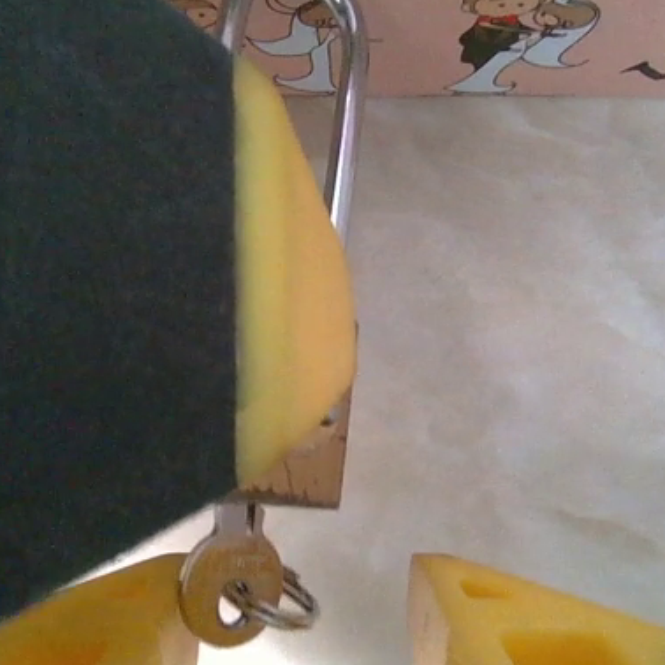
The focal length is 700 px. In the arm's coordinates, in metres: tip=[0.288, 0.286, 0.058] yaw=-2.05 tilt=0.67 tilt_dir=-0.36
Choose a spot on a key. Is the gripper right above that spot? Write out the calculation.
Key: at (231, 576)
Going straight down, the gripper lands at: (305, 589)
Error right in the image ≈ -0.008 m
Error up in the image ≈ 0.003 m
Image right, in the arm's axes = (cos(yaw), sin(yaw)) = (cos(-2.05), sin(-2.05)) = (-0.461, -0.887)
Image up, in the arm's axes = (-sin(yaw), cos(yaw)) = (0.887, -0.461)
Move = error right · image right + error up · image up = -0.008 · (-0.461, -0.887) + 0.003 · (0.887, -0.461) = (0.006, 0.006) m
Target = tip + move = (0.288, 0.286) + (0.006, 0.006) = (0.294, 0.292) m
Distance to move = √(0.006² + 0.006²) = 0.008 m
Lined up (within 0.02 m)? 0.008 < 0.02, so yes
